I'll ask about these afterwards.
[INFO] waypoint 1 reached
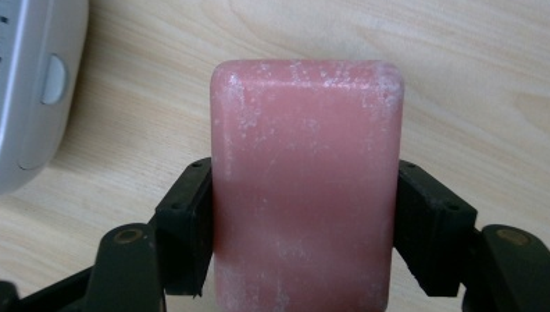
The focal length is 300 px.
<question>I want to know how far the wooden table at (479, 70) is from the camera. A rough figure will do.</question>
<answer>152 mm</answer>
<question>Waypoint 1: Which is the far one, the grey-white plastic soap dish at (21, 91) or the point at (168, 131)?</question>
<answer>the point at (168, 131)</answer>
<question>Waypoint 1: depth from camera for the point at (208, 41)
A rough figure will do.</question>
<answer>160 mm</answer>
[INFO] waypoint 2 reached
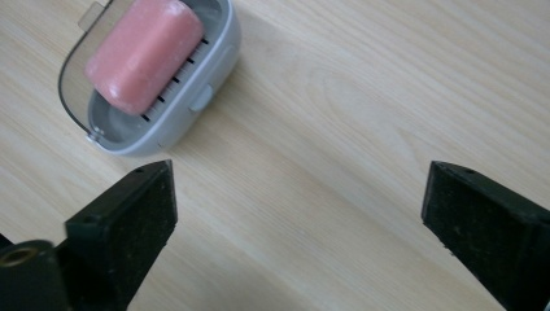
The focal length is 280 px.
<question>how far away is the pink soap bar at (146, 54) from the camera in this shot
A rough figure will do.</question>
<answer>175 mm</answer>
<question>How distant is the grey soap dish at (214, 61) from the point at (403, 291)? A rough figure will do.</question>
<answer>224 mm</answer>
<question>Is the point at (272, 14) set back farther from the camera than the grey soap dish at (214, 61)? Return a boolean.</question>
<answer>true</answer>
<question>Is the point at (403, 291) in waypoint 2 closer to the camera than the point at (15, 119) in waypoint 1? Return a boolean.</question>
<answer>false</answer>
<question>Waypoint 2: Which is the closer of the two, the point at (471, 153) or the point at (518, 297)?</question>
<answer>the point at (518, 297)</answer>
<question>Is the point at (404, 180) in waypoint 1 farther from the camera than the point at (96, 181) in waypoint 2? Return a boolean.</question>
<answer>false</answer>
